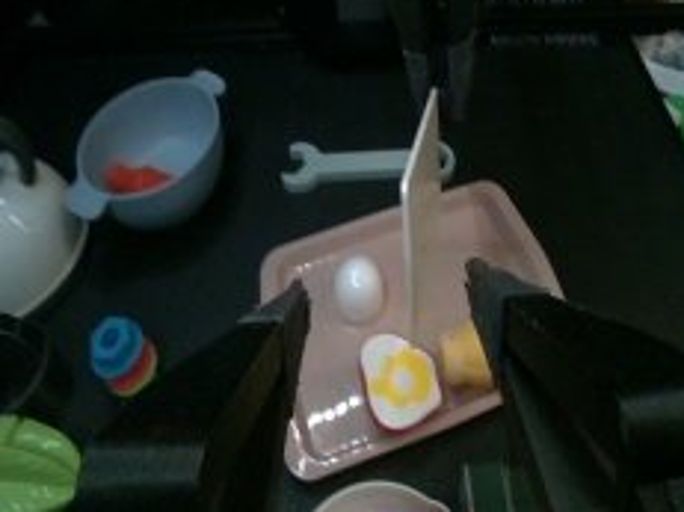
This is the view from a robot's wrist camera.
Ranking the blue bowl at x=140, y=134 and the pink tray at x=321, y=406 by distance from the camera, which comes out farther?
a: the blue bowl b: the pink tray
a

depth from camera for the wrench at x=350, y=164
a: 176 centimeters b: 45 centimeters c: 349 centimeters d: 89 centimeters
b

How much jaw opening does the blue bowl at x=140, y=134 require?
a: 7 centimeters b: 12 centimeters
b

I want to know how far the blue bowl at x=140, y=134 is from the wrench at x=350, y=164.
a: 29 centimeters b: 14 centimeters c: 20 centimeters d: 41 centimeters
c

